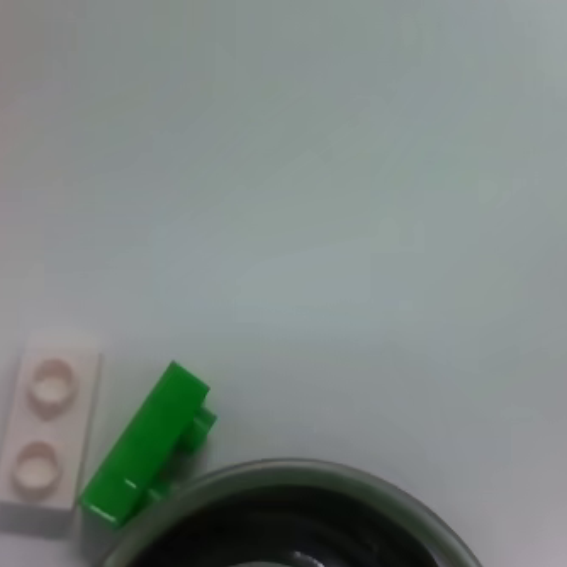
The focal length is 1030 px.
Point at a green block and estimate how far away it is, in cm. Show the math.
Location: (145, 440)
Edge pixels: (106, 520), (201, 380)
Apparent span = √((201 - 106)² + (520 - 380)²) = 169 px
Actual span ≈ 3.2 cm
Depth = focal length × actual span / apparent span = 1030 × 3.2 / 169 = 19.5 cm
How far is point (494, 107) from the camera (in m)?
0.241
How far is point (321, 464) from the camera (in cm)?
20.1
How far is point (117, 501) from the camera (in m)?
0.199
